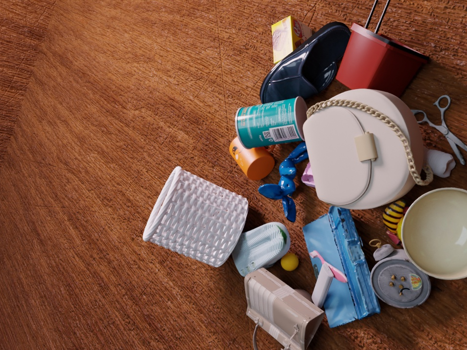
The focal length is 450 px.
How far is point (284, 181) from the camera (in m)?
0.97
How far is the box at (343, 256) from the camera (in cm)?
91.1
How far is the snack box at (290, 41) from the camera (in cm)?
106.5
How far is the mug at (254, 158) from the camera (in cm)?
110.3
